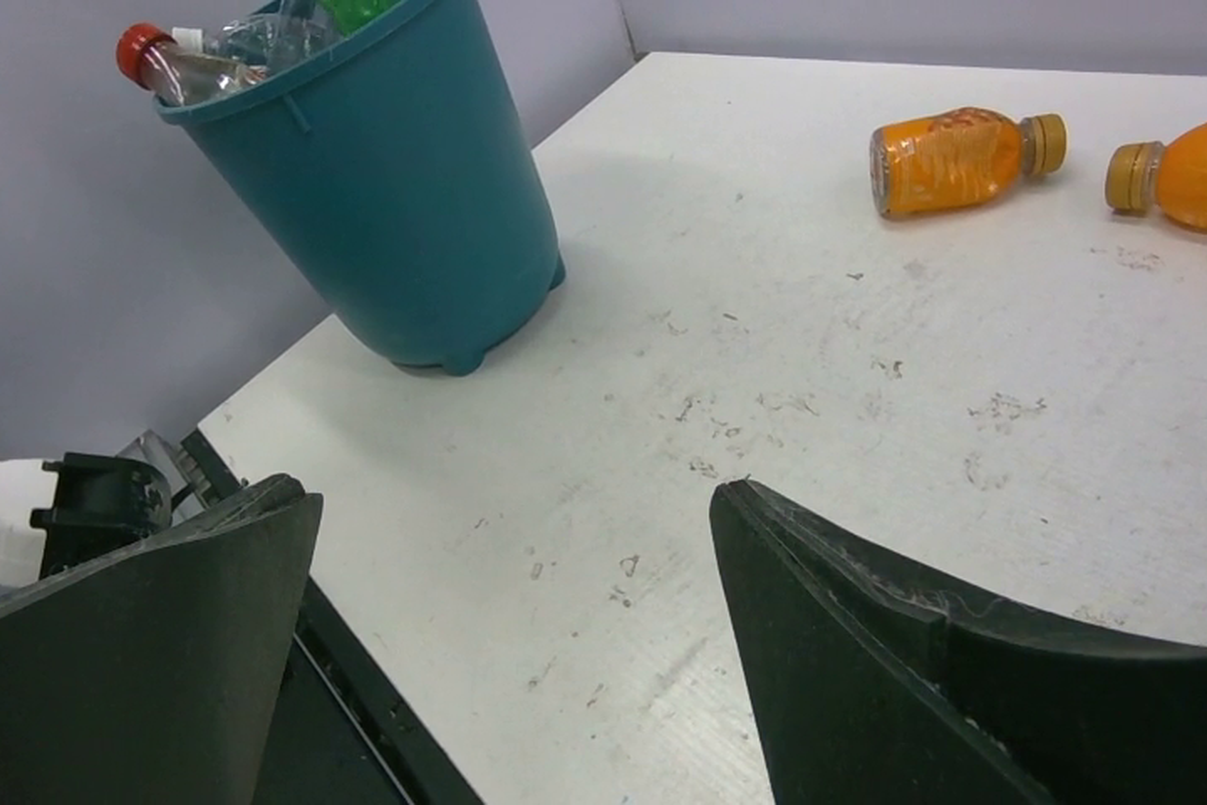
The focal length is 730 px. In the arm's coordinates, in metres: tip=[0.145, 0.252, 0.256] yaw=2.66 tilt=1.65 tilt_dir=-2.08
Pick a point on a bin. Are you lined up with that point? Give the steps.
Bin: pixel (393, 202)
Going straight down, the gripper lands: below the image
Error right in the image ≈ -0.130 m
Error up in the image ≈ 0.348 m
Image right, in the arm's axes = (cos(yaw), sin(yaw)) = (cos(2.66), sin(2.66)) = (-0.886, 0.463)
Image up, in the arm's axes = (-sin(yaw), cos(yaw)) = (-0.463, -0.886)
Move = error right * image right + error up * image up = -0.130 * (-0.886, 0.463) + 0.348 * (-0.463, -0.886) = (-0.046, -0.369) m
New position = tip + move = (0.145, 0.252) + (-0.046, -0.369) = (0.099, -0.117) m
Length of the move = sqrt((-0.046)^2 + (-0.369)^2) = 0.372 m
Lined up (within 0.02 m)? 0.372 >= 0.02, so no
